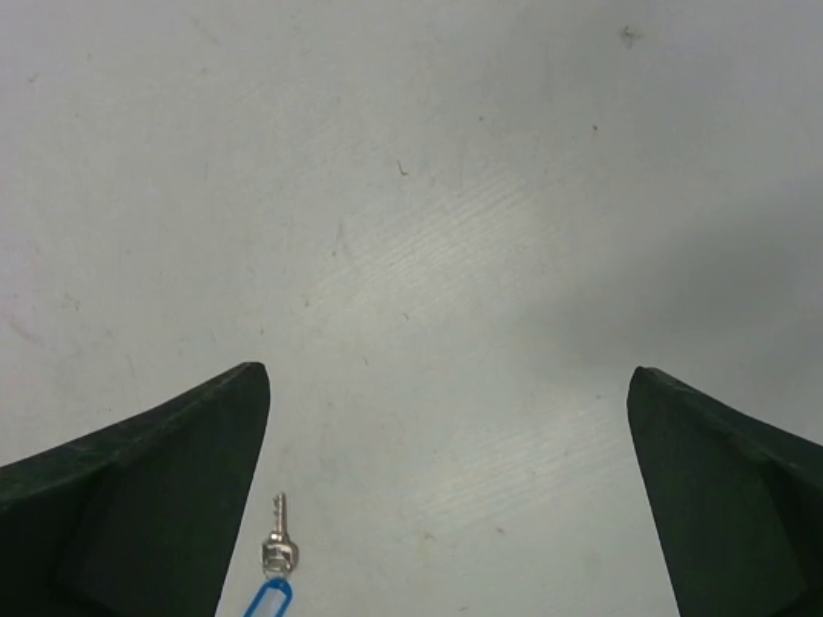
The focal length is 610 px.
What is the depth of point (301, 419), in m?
0.385
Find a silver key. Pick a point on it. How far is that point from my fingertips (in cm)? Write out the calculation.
Where the fingertips would meet: at (447, 375), depth ≈ 14.9 cm
Silver key: at (280, 553), depth ≈ 39.6 cm
Ahead = object depth − fingertip depth = 39.6 − 14.9 = 24.7 cm
Right of the fingertips ≈ -11.5 cm
Down from the fingertips ≈ 14.9 cm
Distance = √(ahead² + right² + down²) = √(24.7² + (-11.5)² + 14.9²) = 31.1 cm
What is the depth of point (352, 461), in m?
0.379
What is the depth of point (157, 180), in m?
0.392
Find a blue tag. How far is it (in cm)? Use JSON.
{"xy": [272, 599], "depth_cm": 40.1}
